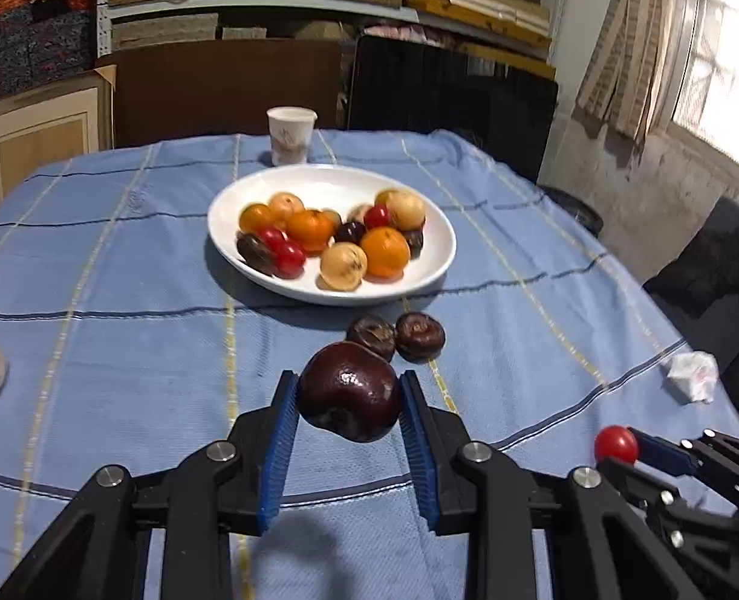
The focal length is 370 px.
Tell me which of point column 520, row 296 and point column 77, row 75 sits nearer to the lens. point column 520, row 296
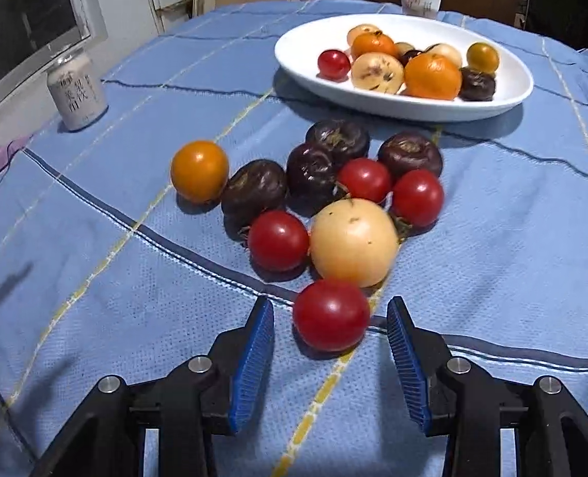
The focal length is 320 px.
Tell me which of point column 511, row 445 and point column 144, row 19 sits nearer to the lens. point column 511, row 445
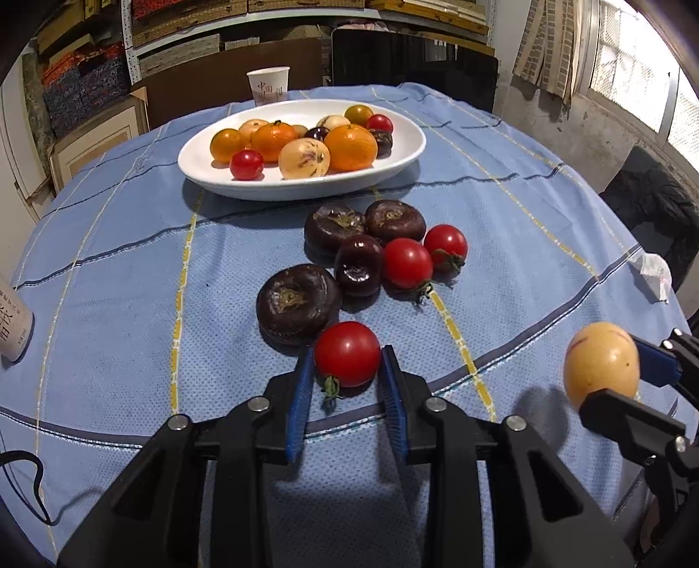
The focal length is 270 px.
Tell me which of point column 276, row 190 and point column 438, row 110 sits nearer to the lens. point column 276, row 190
